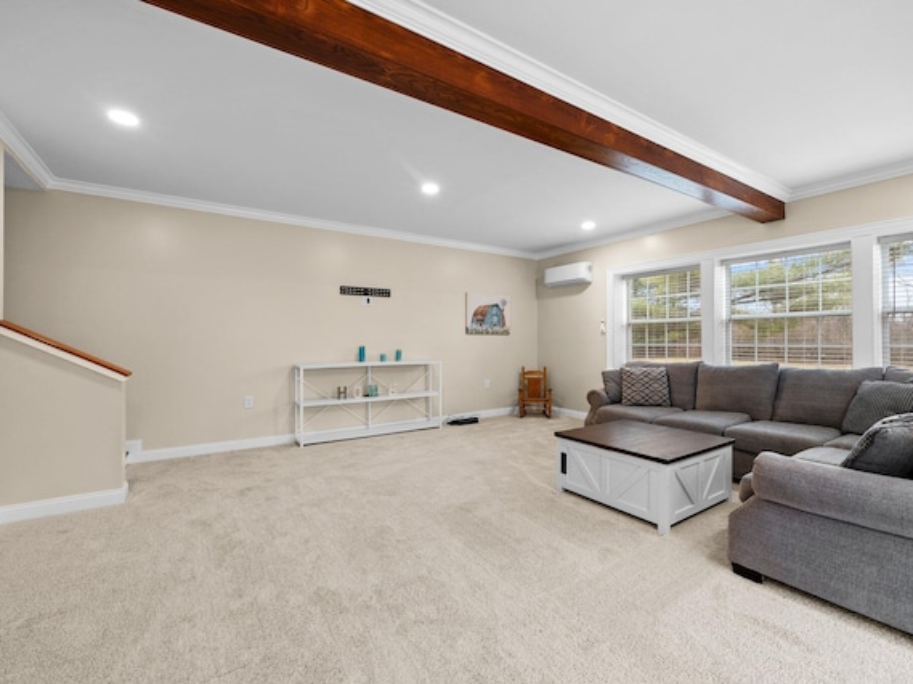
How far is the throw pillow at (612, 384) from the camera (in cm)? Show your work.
Opposite edges: (611, 369), (613, 403)
Real span ≈ 38.1 cm
Apparent span = sqrt((613 - 611)^2 + (403 - 369)^2) = 34 px
Focal length ≈ 440 px
Depth = focal length * real span / apparent span = 440 * 38.1 / 34 = 493.1 cm
